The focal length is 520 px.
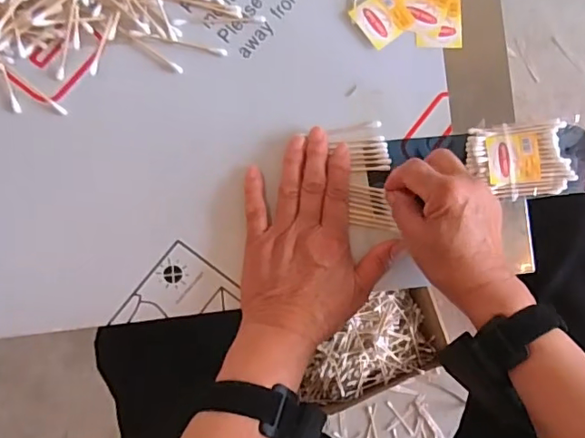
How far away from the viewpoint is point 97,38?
0.454 metres

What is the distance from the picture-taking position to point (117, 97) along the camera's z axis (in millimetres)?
454

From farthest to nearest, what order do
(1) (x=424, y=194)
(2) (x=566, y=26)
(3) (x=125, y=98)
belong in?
(2) (x=566, y=26) → (3) (x=125, y=98) → (1) (x=424, y=194)

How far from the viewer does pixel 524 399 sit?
12.10 inches

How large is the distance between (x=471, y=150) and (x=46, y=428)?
30.85 inches

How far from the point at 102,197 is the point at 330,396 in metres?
0.490

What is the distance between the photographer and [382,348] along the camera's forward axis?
2.537ft

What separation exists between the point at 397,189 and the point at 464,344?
127mm

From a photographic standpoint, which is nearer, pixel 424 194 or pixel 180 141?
pixel 424 194

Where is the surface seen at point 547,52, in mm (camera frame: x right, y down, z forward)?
(444, -293, 847)

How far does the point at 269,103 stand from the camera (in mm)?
443

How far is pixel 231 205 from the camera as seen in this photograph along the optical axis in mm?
434

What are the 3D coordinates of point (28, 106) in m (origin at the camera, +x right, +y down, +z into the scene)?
(-0.189, -0.082, 0.459)

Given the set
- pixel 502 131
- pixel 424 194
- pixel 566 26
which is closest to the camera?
pixel 424 194

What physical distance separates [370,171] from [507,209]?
0.121 metres

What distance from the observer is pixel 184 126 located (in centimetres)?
44.8

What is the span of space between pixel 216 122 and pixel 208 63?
48 millimetres

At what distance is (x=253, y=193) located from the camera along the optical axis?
0.425 metres

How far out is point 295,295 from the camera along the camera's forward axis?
389 mm

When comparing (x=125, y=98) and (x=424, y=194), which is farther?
(x=125, y=98)

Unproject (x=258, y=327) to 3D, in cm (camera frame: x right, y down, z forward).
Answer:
(-2.1, 8.0, 38.7)

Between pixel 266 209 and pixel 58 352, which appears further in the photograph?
pixel 58 352

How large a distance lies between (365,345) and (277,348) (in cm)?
43.4
